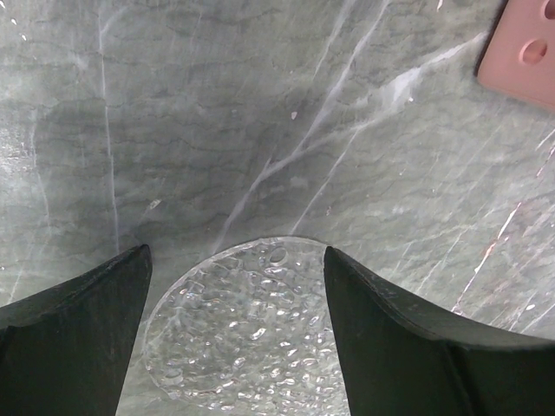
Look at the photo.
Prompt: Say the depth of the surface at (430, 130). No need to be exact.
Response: 0.17 m

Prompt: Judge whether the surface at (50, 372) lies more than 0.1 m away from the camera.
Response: no

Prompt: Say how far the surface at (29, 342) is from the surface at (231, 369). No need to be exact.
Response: 0.16 m

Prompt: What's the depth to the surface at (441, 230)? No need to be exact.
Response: 0.21 m

